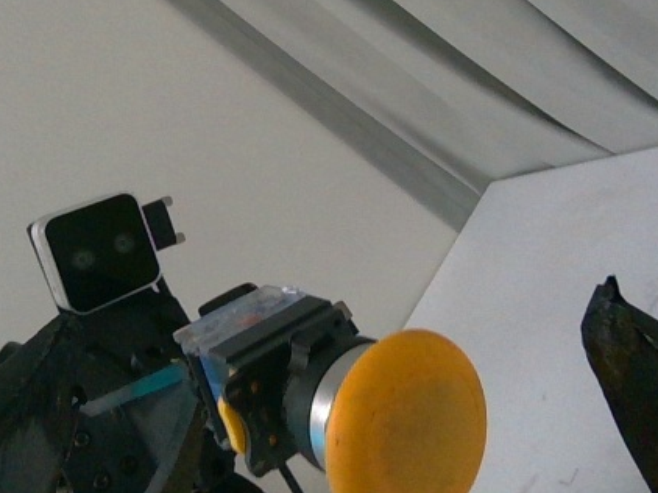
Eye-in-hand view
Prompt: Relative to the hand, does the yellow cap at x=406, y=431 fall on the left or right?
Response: right

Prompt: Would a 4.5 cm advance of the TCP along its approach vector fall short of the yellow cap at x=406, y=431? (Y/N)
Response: N

